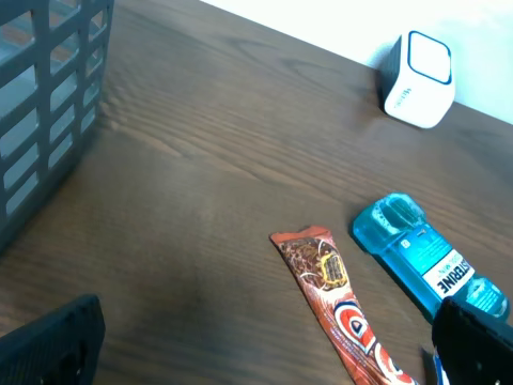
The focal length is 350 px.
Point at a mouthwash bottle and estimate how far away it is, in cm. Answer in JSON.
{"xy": [431, 271], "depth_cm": 27.8}
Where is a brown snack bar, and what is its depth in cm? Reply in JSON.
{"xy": [308, 249], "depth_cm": 26.7}
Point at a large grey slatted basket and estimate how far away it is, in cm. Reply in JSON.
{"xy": [15, 51], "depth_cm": 12.7}
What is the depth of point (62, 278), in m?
0.211
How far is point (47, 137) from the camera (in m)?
0.182
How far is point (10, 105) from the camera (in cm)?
14.3
